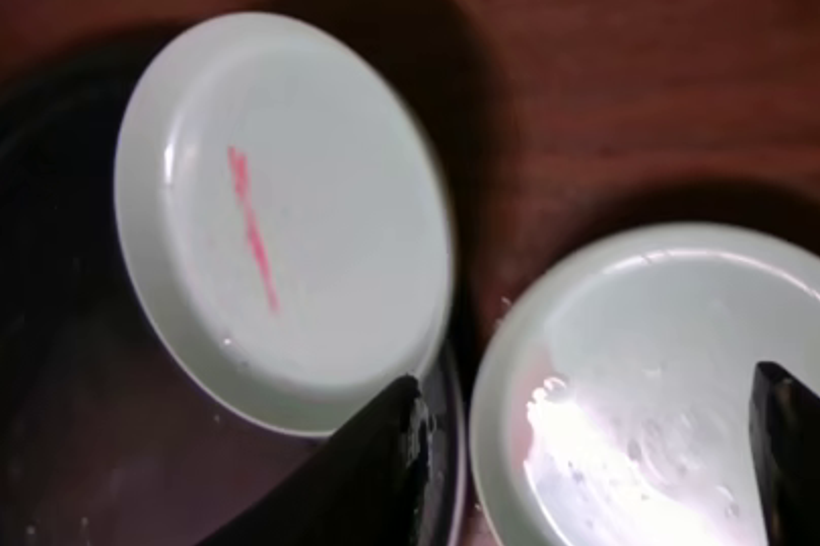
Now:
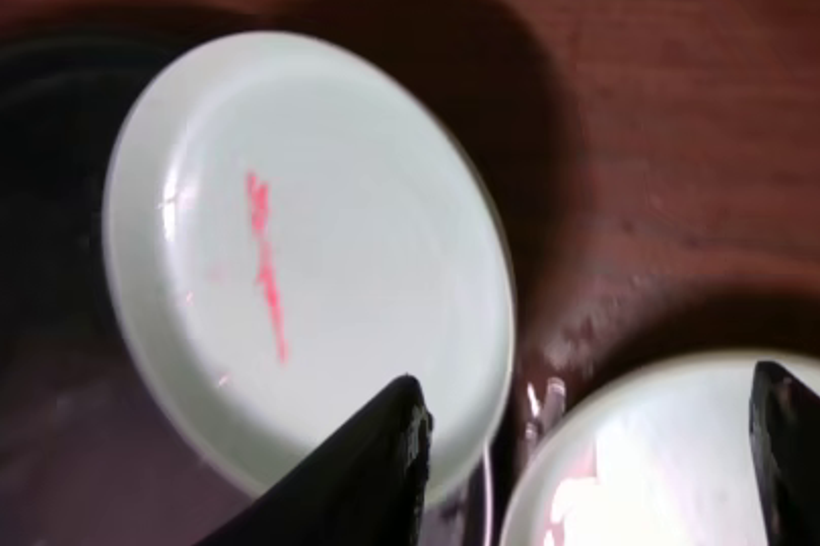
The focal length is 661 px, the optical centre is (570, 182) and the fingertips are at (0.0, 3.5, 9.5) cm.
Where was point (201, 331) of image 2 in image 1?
[205, 296]
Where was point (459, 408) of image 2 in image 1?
[422, 329]
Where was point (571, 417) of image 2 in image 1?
[519, 305]
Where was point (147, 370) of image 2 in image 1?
[160, 336]
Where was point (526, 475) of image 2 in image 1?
[488, 362]
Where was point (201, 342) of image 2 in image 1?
[206, 306]
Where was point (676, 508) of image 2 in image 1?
[627, 384]
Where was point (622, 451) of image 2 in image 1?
[571, 338]
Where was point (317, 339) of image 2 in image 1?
[302, 288]
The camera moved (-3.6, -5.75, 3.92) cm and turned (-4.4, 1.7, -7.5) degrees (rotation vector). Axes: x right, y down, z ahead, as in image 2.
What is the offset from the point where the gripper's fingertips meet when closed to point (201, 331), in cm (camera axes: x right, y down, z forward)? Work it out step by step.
Match in image 1: (205, 296)
Lens distortion: small
Without the rotation = (205, 296) rotated by (4.4, -1.7, 7.5) degrees = (173, 196)
Disparity in y = 196 - 331 = -135 px
Pixels from centre = 196 - 182 = 14 px
Depth = (focal length · move down - pixels from centre · move ahead) / disparity = (661 · (-5.75) - 14 · 3.92) / (-135) = (-3800.75 - 54.88) / (-135) = -3855.63 / (-135) = 28.6 cm
Right of the camera ≈ -16.2 cm
Down from the camera ≈ 6.5 cm
From the fingertips = (right, down, depth) - fingertips = (-16.2, 6.5, 28.6) - (0.0, 3.5, 9.5) = (-16.2, 3.0, 19.1) cm
Between the fingers? no
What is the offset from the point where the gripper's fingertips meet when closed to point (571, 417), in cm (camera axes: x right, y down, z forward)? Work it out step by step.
Match in image 1: (519, 305)
Lens distortion: small
Without the rotation = (519, 305) rotated by (4.4, -1.7, 7.5) degrees = (488, 245)
Disparity in y = 245 - 417 = -172 px
Pixels from centre = 245 - 182 = 63 px
Depth = (focal length · move down - pixels from centre · move ahead) / disparity = (661 · (-5.75) - 63 · 3.92) / (-172) = (-3800.75 - 246.96) / (-172) = -4047.71 / (-172) = 23.5 cm
Right of the camera = (x - centre x) · depth / focal length = (571 - 570) · 23.5 / 661 = 0.0 cm
Down from the camera = (y - centre y) · depth / focal length = (417 - 182) · 23.5 / 661 = 8.4 cm
From the fingertips = (right, down, depth) - fingertips = (0.0, 8.4, 23.5) - (0.0, 3.5, 9.5) = (0.0, 4.9, 14.0) cm
Between the fingers? no
